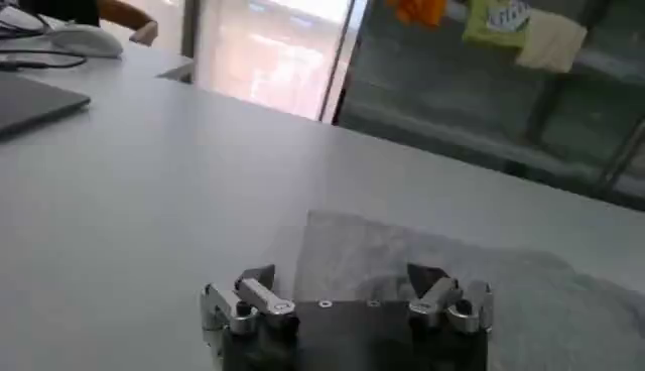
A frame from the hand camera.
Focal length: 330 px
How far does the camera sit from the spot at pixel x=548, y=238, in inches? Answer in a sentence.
The spot at pixel x=548, y=238 sits about 17 inches away.
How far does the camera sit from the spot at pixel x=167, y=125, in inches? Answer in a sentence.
The spot at pixel x=167, y=125 sits about 16 inches away.
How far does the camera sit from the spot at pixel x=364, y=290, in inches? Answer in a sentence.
The spot at pixel x=364, y=290 sits about 10 inches away.
